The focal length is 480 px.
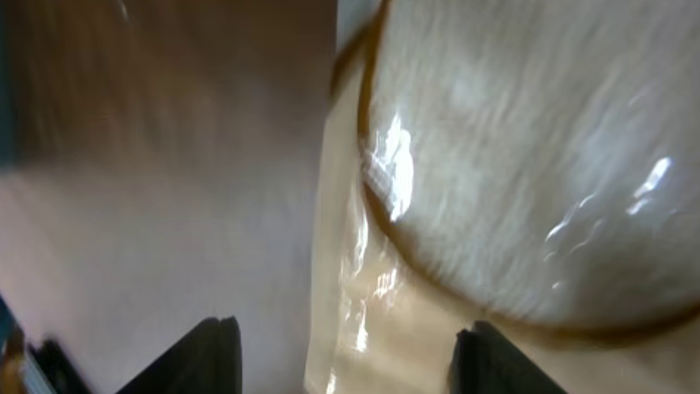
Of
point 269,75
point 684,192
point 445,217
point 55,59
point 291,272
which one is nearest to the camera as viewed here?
point 684,192

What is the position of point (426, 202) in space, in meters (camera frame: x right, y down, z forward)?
(0.020, 0.001, 0.130)

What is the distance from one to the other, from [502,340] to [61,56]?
0.888 ft

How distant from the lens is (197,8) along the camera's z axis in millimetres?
170

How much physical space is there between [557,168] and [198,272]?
6.56 inches

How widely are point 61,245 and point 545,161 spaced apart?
1.105 feet

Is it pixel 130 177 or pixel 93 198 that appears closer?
pixel 130 177

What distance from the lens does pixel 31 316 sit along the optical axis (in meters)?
0.440

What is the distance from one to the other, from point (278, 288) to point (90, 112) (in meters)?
0.150

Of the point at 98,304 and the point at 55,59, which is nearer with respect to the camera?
the point at 55,59

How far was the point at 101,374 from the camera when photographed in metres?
0.351

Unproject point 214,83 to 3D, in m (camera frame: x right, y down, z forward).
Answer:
(-0.050, -0.042, 0.175)

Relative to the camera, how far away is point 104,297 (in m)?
0.307

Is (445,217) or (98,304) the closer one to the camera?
(445,217)

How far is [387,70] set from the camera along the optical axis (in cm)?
12.7

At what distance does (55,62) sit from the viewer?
261 mm

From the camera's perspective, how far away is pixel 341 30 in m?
0.133

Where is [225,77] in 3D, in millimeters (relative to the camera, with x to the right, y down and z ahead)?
(-45, -43, 171)

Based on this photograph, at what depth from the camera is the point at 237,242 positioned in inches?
7.62

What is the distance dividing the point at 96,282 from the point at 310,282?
0.204 meters

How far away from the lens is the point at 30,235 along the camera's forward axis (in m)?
0.374

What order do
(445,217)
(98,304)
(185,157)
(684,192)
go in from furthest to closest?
(98,304) > (185,157) > (445,217) > (684,192)

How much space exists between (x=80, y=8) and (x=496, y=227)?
0.224 m
